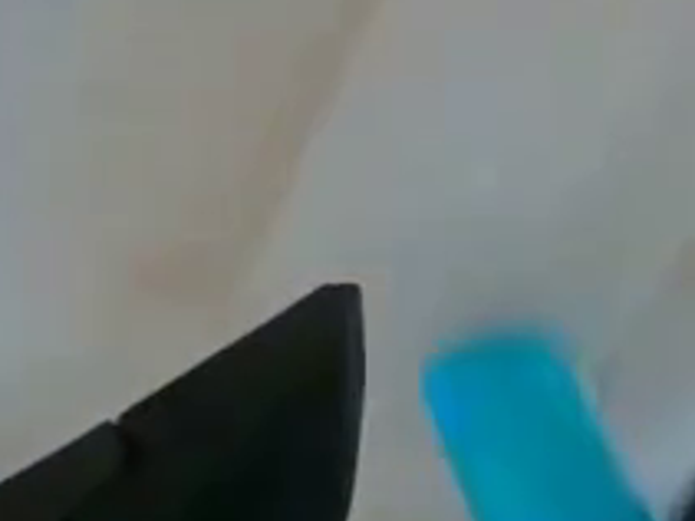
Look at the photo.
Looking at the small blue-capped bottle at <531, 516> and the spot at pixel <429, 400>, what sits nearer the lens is the small blue-capped bottle at <531, 516>.
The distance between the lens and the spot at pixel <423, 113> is 180 millimetres.
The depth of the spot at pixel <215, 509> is 70 millimetres.
